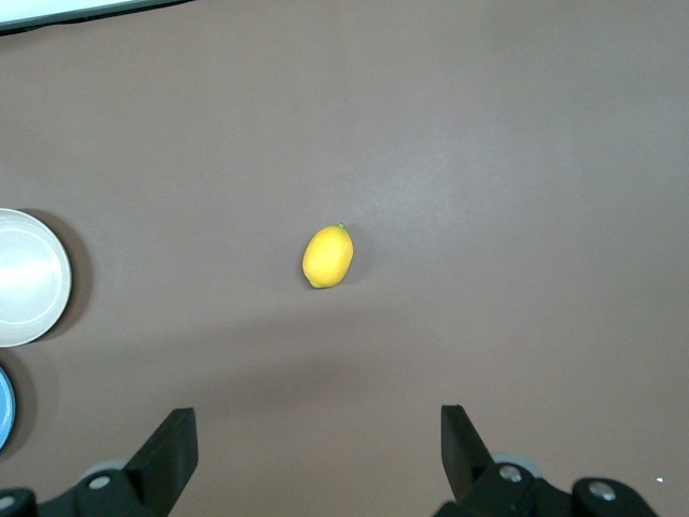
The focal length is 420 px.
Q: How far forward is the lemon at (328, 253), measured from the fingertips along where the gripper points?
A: Something like 38.1 cm.
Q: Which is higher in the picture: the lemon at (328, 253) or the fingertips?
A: In the picture, the lemon at (328, 253) appears higher than the fingertips.
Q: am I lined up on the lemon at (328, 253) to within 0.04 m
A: Yes
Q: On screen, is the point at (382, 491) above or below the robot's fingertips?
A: The point at (382, 491) appears below the robot's fingertips in the picture.
